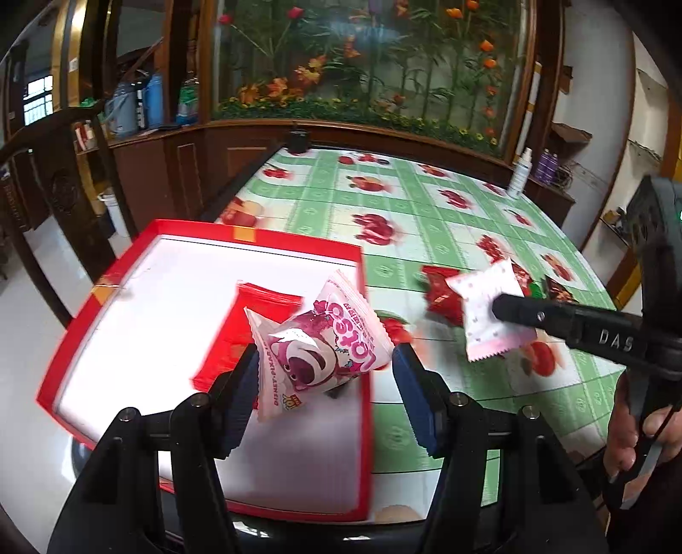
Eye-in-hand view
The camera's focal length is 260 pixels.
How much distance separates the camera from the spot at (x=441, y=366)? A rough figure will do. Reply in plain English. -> Somewhere near 22 cm.
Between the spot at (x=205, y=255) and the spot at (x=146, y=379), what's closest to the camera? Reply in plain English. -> Should be the spot at (x=146, y=379).
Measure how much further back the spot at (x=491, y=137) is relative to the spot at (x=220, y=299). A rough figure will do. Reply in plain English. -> It's 95 cm deeper.
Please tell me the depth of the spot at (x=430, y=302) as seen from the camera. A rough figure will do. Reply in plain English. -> I'd say 25 cm.
